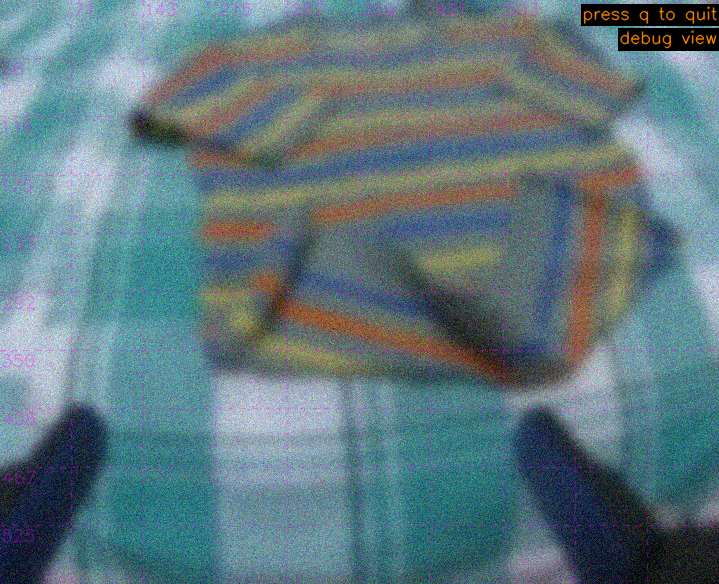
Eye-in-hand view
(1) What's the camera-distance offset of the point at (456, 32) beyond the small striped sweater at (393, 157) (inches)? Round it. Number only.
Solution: 4
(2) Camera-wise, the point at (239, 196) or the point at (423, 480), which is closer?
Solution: point at (423, 480)
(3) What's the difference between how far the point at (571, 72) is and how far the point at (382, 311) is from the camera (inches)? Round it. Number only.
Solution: 5
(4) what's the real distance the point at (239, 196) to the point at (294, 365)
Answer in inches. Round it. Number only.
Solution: 6
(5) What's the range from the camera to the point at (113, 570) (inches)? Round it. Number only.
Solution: 9
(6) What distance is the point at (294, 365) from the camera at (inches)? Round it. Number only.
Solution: 11
